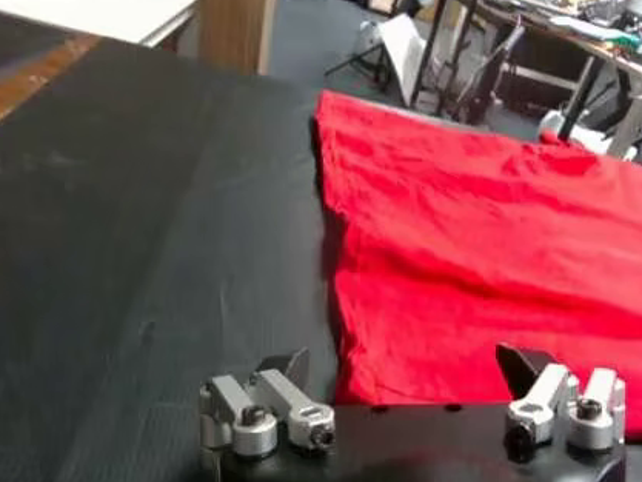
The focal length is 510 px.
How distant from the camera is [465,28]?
2165 millimetres

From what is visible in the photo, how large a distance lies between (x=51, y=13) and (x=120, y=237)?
1.502 feet

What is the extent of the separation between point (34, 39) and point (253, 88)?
0.207 metres

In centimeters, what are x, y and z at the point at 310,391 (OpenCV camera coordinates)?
(-0.4, 7.0, 23.9)

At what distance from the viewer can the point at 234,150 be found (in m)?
0.420

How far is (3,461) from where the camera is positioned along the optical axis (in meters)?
0.189

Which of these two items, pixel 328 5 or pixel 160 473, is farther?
pixel 328 5

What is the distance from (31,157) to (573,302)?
37.2cm

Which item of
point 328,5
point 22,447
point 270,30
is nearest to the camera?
point 22,447

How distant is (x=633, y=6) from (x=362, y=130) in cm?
271.1

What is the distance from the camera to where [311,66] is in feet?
11.077

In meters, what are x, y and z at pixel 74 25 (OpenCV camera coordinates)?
(-0.278, -0.246, 0.612)

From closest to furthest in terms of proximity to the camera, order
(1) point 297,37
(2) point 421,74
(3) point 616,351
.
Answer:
(3) point 616,351 < (2) point 421,74 < (1) point 297,37

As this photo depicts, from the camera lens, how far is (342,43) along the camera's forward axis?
407.1 cm

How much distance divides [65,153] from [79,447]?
0.228 metres

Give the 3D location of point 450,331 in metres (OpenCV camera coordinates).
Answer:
(0.075, 0.053, 0.287)

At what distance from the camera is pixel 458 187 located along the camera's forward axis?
0.448 metres

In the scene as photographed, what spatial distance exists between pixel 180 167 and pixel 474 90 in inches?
81.44

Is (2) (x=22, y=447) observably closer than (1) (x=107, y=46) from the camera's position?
Yes

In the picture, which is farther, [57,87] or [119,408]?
[57,87]

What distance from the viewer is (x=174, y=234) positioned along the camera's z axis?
31.5cm

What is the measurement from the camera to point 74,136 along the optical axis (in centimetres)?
38.5

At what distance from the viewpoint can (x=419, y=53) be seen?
327.3 centimetres
